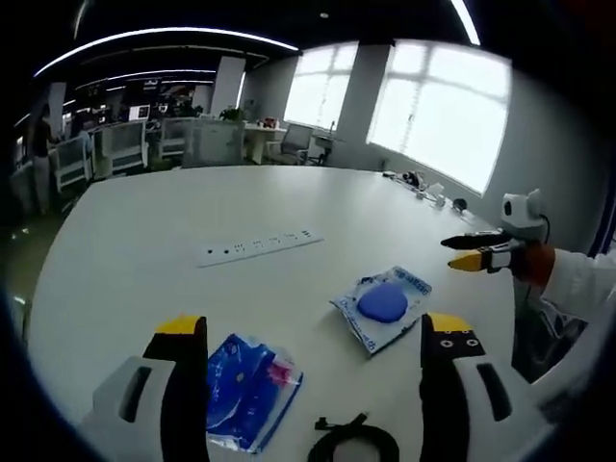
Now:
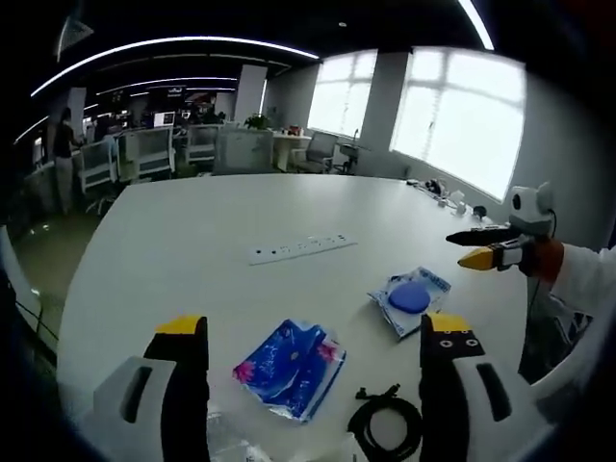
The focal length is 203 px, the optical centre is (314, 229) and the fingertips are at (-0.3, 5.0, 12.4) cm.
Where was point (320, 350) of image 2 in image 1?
[270, 372]
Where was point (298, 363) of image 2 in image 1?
[243, 388]
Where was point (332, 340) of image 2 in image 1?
[286, 359]
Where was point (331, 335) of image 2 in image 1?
[283, 354]
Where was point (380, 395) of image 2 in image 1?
[345, 424]
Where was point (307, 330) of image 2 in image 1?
[255, 347]
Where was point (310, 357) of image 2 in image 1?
[257, 380]
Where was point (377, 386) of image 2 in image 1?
[341, 415]
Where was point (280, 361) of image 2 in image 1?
[225, 382]
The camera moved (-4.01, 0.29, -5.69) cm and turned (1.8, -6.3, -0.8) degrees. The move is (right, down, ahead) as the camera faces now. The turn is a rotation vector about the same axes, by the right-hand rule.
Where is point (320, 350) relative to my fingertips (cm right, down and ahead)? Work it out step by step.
Same point in image 1: (270, 372)
Lens distortion: too large to triangulate
Depth ≈ 24.0 cm
Right of the camera ≈ 0.8 cm
Down from the camera ≈ 16.5 cm
Offset = (right, down, depth) - fingertips = (0.8, 16.5, 24.0) - (-0.3, 5.0, 12.4) = (1.1, 11.5, 11.6) cm
Between the fingers? no
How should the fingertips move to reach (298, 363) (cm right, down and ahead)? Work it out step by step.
Same point in image 1: (243, 388)
Lens distortion: too large to triangulate
Depth ≈ 21.2 cm
Right of the camera ≈ -1.9 cm
Down from the camera ≈ 16.7 cm
Offset = (right, down, depth) - fingertips = (-1.9, 16.7, 21.2) - (-0.3, 5.0, 12.4) = (-1.6, 11.7, 8.8) cm
Between the fingers? no
